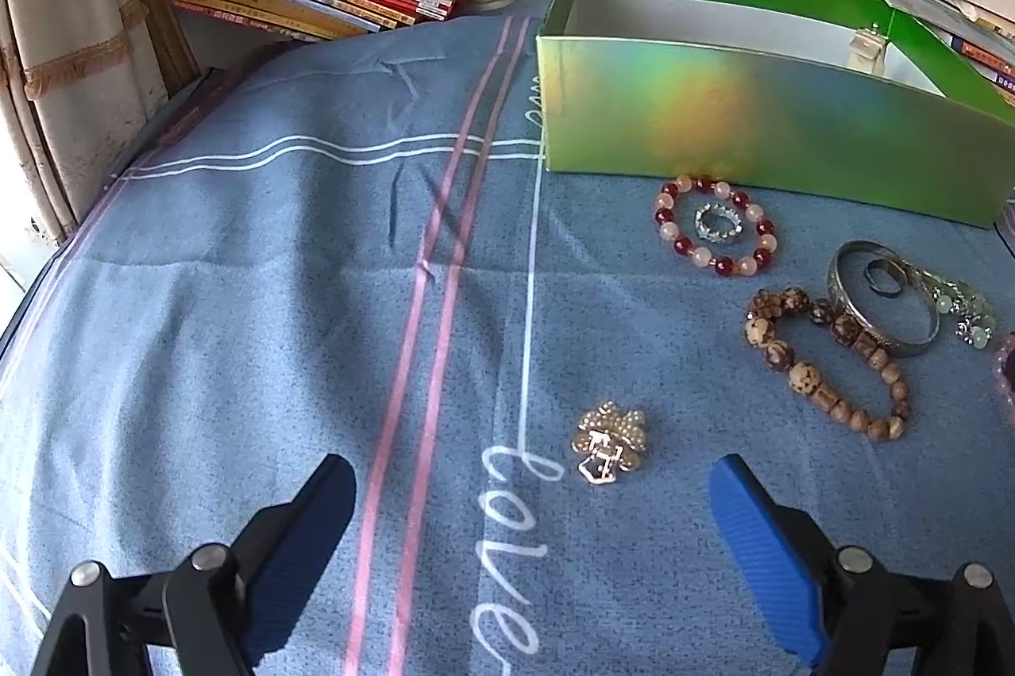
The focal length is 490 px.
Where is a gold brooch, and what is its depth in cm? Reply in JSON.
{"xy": [611, 439], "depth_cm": 14.3}
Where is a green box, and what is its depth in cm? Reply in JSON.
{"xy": [630, 105], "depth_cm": 19.4}
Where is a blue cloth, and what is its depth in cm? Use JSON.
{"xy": [568, 668], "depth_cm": 10.9}
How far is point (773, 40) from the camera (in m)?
0.305
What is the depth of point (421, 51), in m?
0.343
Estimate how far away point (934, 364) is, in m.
0.150
